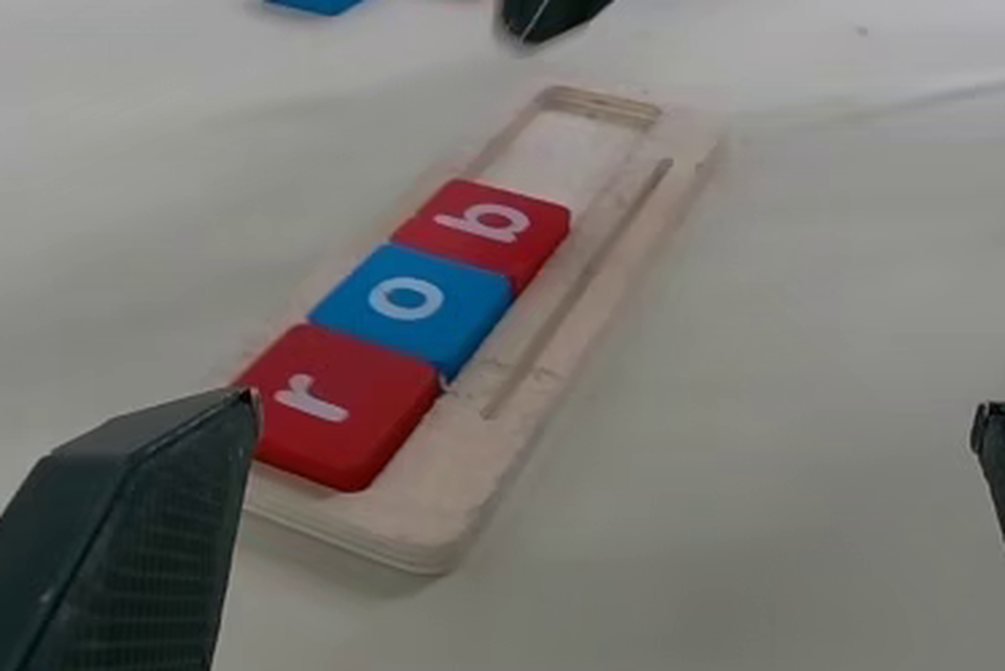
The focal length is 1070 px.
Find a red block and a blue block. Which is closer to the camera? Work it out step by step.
Red block: pixel (343, 400), depth ≈ 17.4 cm
Blue block: pixel (421, 305), depth ≈ 19.7 cm
Comparison: 17.4 < 19.7
Answer: red block
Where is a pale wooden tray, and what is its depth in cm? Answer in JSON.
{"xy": [626, 160], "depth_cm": 25.2}
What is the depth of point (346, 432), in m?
0.169
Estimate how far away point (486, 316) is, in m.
0.197
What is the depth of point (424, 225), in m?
0.218
